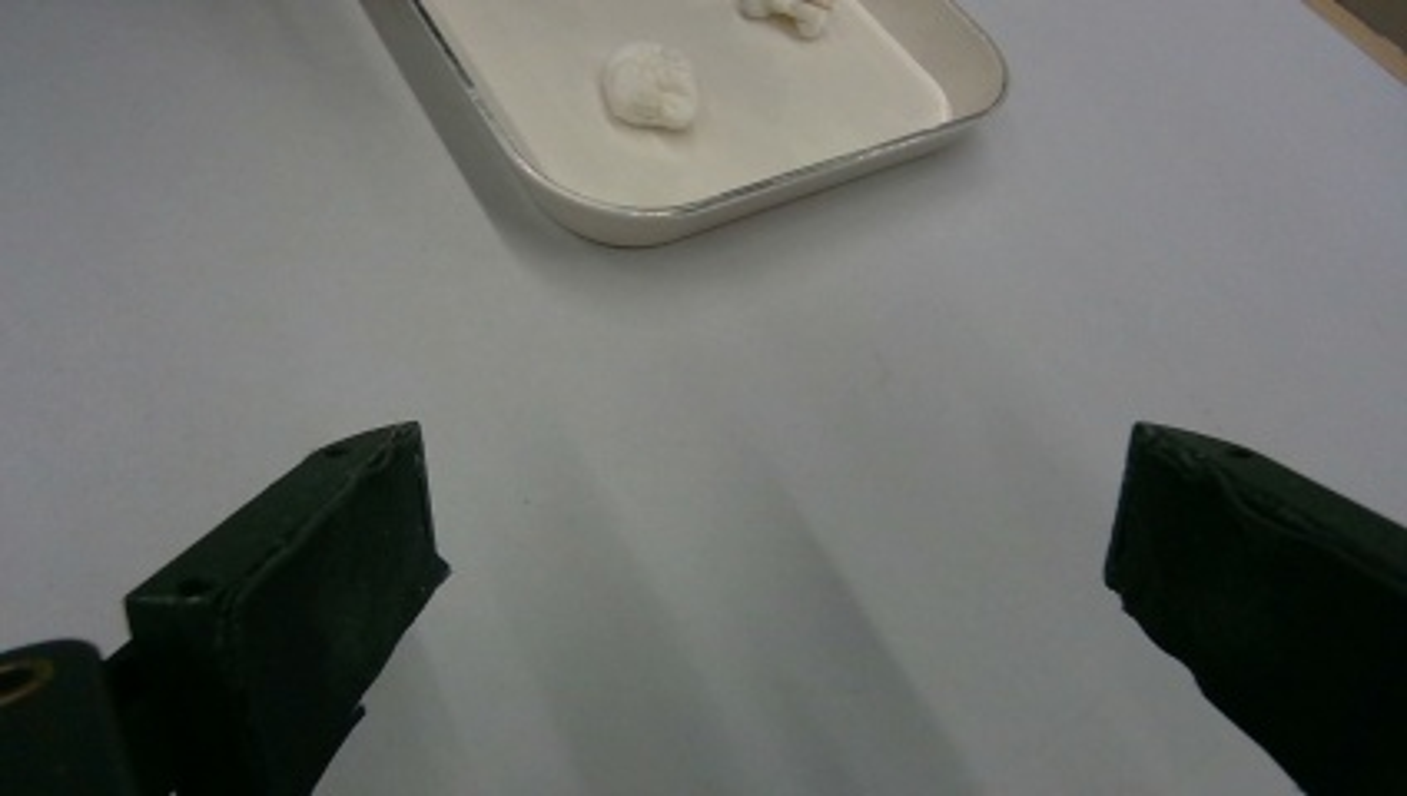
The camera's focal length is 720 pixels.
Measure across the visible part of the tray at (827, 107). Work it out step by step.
Real size ≈ 13.7 cm
Opposite edges: (436, 122), (973, 122)
Size in pixels = 973 - 436 = 537 px
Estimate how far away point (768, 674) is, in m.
0.125
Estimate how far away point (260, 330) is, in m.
0.137
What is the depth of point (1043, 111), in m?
0.233
